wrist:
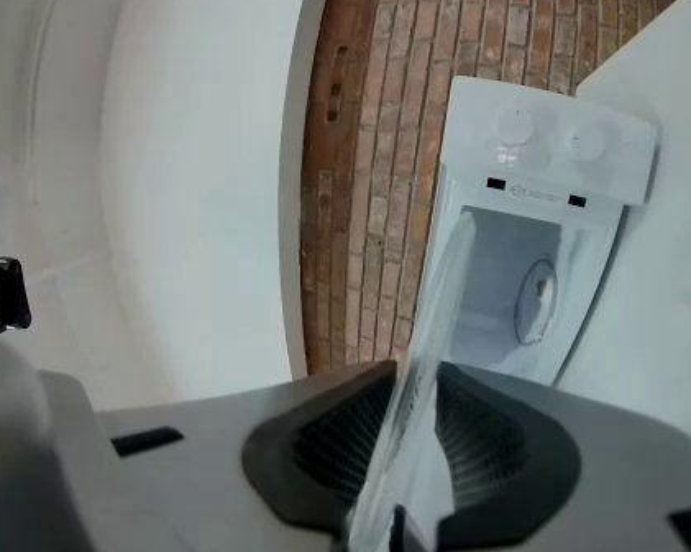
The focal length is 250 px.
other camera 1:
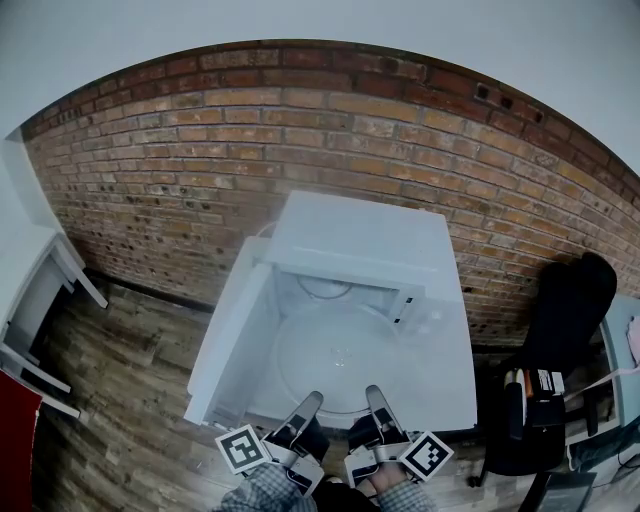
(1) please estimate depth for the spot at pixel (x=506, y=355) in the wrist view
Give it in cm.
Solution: Roughly 43.2 centimeters
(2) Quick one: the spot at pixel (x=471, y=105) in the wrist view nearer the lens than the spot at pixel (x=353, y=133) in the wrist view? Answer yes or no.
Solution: Yes
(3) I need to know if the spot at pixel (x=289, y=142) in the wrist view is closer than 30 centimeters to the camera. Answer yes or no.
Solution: No
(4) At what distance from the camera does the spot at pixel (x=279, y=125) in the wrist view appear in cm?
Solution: Roughly 58.1 centimeters
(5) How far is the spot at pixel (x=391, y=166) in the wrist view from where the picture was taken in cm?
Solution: Roughly 61.1 centimeters
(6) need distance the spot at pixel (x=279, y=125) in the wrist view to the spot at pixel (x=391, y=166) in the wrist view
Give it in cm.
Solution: Roughly 31.3 centimeters
